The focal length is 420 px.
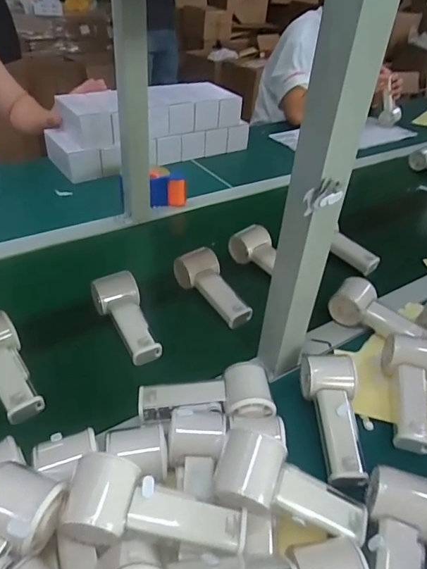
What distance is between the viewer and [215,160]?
1166mm

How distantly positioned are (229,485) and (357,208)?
1173mm

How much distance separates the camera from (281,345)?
1.709 ft

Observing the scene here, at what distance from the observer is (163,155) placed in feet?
3.431

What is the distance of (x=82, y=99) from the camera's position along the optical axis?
3.212 ft

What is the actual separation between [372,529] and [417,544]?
0.038 meters

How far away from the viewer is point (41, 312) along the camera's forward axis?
0.850 meters

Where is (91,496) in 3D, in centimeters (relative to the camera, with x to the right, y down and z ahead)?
(-9.8, 17.1, 34.1)

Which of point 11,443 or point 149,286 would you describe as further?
point 149,286

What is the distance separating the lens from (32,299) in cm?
83.4

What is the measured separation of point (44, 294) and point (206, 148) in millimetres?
562

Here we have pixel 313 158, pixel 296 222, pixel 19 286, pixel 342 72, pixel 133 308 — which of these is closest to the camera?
pixel 342 72

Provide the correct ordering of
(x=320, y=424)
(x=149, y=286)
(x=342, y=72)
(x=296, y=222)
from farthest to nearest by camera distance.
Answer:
(x=149, y=286) → (x=320, y=424) → (x=296, y=222) → (x=342, y=72)

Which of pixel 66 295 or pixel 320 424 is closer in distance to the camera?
pixel 320 424

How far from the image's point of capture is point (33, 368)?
741mm

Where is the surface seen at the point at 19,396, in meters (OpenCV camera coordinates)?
(-0.222, 0.127, 0.483)

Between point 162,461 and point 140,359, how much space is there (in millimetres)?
170

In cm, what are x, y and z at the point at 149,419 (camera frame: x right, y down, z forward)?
(-7.3, 15.4, 48.4)

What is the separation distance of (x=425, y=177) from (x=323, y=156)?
37.17 inches

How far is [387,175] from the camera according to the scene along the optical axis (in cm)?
124.6

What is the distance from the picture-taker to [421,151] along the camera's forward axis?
114.3 centimetres

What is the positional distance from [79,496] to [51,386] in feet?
1.412

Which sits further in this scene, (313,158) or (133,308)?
(133,308)
